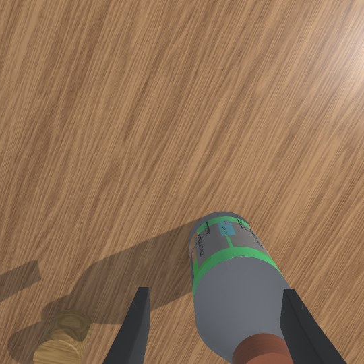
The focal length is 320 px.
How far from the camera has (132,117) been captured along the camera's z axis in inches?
10.55

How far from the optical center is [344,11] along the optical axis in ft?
0.83

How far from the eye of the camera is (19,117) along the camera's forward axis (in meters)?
0.27

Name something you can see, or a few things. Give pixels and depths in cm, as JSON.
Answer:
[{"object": "bottle", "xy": [236, 292], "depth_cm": 17.2}]

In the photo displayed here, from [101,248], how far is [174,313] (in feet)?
0.31

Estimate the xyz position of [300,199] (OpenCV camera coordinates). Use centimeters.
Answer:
(10.8, 1.6, 28.6)

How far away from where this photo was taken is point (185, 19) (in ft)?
0.83

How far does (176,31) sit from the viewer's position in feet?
0.83

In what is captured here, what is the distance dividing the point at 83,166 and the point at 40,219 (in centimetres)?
6.3

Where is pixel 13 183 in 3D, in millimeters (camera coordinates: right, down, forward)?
(-145, 1, 278)

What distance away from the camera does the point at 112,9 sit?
0.25m

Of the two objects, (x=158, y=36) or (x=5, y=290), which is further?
(x=5, y=290)

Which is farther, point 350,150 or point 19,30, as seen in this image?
point 350,150

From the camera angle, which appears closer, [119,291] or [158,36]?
[158,36]

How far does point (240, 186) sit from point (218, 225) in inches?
1.88

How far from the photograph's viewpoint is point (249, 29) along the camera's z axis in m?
0.25

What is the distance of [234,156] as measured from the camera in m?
0.28

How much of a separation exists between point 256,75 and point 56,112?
0.17m
